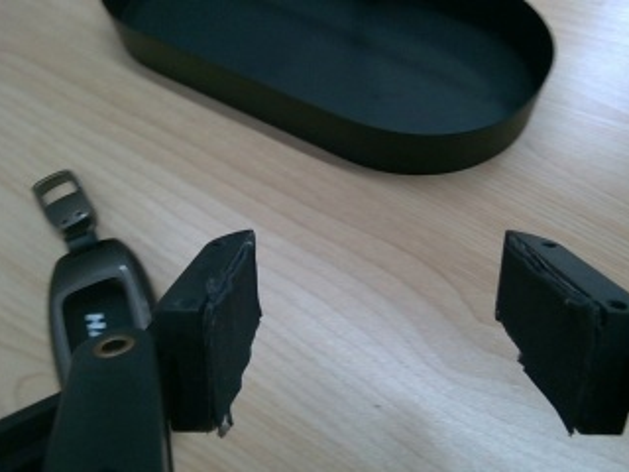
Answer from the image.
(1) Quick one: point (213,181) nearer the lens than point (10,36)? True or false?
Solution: True
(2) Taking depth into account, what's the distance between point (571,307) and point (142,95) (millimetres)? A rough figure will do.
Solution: Somewhere around 266 mm.
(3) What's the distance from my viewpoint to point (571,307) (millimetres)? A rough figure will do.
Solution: Roughly 69 mm.
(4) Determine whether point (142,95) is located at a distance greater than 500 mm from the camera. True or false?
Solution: False
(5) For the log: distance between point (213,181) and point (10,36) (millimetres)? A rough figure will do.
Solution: roughly 207 mm
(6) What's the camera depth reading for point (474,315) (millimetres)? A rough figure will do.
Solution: 180 mm from the camera.
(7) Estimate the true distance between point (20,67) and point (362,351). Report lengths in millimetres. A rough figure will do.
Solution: They're about 285 mm apart.
